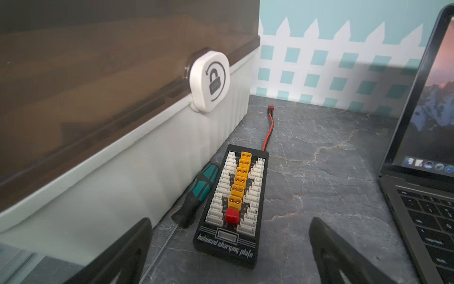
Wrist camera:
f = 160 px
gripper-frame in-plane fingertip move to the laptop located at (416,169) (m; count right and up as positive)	0.261, -0.047
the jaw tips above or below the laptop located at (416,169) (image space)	below
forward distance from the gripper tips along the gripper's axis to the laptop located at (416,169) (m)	0.115
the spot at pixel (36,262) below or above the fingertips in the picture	below
